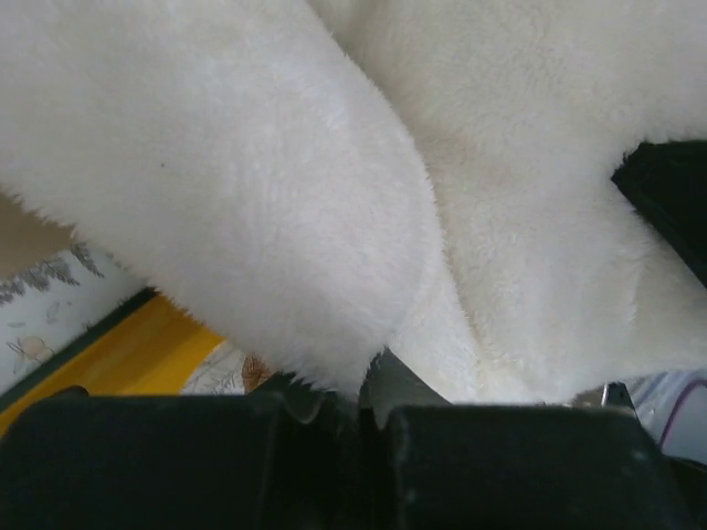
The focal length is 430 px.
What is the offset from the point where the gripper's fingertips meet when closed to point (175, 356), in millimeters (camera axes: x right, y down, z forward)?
(-93, 26, 76)

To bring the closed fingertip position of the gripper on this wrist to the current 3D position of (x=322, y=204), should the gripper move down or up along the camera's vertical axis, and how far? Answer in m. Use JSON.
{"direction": "up", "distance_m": 0.034}

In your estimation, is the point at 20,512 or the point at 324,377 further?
the point at 324,377

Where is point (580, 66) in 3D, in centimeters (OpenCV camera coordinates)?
(6.6, -6.0, 12.5)

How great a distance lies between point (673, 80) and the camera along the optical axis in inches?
4.75

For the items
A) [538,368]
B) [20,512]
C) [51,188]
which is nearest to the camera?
[20,512]

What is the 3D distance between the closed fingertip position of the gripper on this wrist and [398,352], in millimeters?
39

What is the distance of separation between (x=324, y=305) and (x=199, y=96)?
0.168 ft

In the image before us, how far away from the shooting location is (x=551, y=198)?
0.135m

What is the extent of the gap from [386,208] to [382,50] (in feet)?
0.189

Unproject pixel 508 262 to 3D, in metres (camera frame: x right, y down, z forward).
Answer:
(0.050, -0.002, 0.139)

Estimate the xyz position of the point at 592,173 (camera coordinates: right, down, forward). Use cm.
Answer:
(7.3, -2.9, 13.2)

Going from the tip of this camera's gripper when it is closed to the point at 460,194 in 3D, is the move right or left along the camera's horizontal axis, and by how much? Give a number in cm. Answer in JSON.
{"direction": "right", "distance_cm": 3.6}

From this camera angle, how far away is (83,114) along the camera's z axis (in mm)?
80

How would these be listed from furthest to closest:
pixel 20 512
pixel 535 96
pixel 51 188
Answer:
pixel 535 96 → pixel 51 188 → pixel 20 512

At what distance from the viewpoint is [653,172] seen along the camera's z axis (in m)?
0.125

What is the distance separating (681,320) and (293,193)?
5.60 inches

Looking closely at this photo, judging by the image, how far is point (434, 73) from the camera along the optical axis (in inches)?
5.30

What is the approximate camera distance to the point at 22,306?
0.231 metres

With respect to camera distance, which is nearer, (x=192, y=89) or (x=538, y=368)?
(x=192, y=89)

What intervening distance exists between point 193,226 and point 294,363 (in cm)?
3.6

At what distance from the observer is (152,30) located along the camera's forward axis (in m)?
0.085

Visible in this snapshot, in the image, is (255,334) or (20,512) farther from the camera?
(255,334)

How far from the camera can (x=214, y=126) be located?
9.0 centimetres

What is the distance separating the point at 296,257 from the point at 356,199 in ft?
0.081

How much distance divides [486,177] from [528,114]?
22mm

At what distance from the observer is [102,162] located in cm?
8.2
